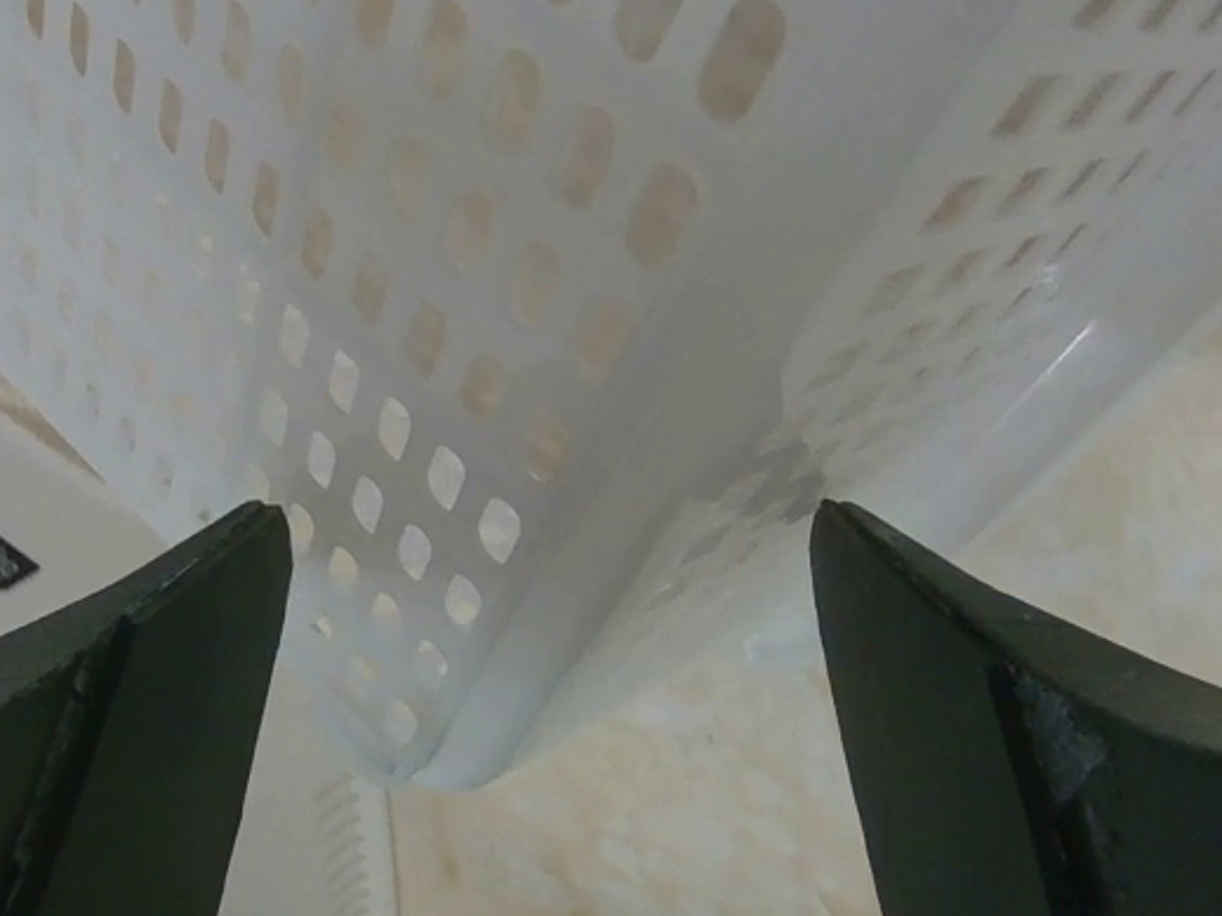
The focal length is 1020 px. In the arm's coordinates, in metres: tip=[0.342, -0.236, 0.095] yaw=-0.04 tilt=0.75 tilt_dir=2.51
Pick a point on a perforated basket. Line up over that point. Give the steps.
Perforated basket: at (521, 196)
Spot straight below the gripper: (548, 530)
Gap right in the image ≈ 0.013 m (as if seen from straight overhead; perspective puts the point's pixel left of the landing spot)
Gap up in the image ≈ 0.057 m
Image right, in the arm's axes = (cos(yaw), sin(yaw)) = (cos(-0.04), sin(-0.04)) = (0.999, -0.040)
Image up, in the arm's axes = (-sin(yaw), cos(yaw)) = (0.040, 0.999)
Move = gap right × image right + gap up × image up = 0.013 × (0.999, -0.040) + 0.057 × (0.040, 0.999) = (0.015, 0.056) m
Target = tip + move = (0.342, -0.236) + (0.015, 0.056) = (0.357, -0.180) m
Distance to move = √(0.015² + 0.056²) = 0.058 m
Lined up already (within 0.02 m)? 0.058 ≥ 0.02, so no
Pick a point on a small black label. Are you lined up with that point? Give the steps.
Small black label: at (1, 563)
Spot straight below the gripper: (548, 530)
Gap right in the image ≈ -0.268 m
Gap up in the image ≈ -0.139 m
Image right, in the arm's axes = (cos(yaw), sin(yaw)) = (cos(-0.04), sin(-0.04)) = (0.999, -0.040)
Image up, in the arm's axes = (-sin(yaw), cos(yaw)) = (0.040, 0.999)
Move = gap right × image right + gap up × image up = -0.268 × (0.999, -0.040) + (-0.139) × (0.040, 0.999) = (-0.273, -0.128) m
Target = tip + move = (0.342, -0.236) + (-0.273, -0.128) = (0.069, -0.364) m
Distance to move = √((-0.273)² + (-0.128)²) = 0.302 m
Lined up (within 0.02 m)? 0.302 ≥ 0.02, so no
